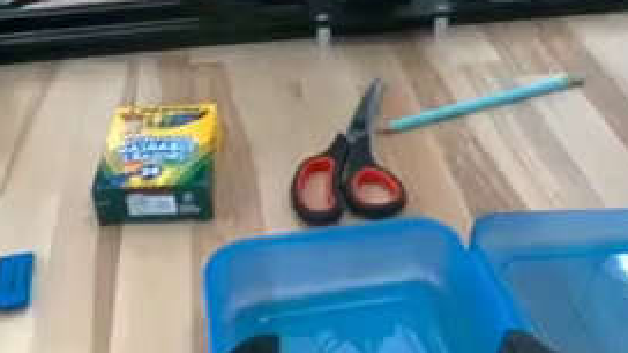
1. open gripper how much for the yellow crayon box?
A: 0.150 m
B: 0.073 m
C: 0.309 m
B
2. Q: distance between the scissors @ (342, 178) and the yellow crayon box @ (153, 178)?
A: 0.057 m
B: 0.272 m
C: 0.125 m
C
